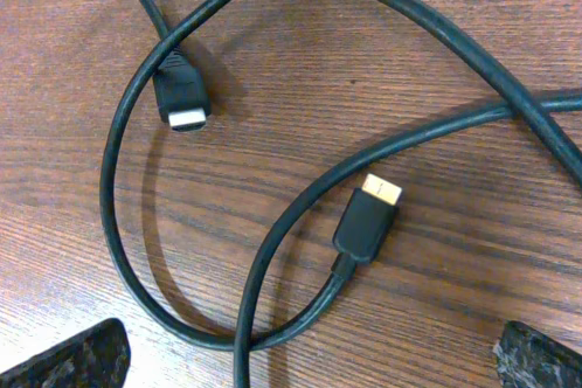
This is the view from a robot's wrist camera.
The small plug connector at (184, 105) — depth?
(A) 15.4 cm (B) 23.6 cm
(A)
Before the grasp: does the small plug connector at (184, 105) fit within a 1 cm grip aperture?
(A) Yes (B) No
(B)
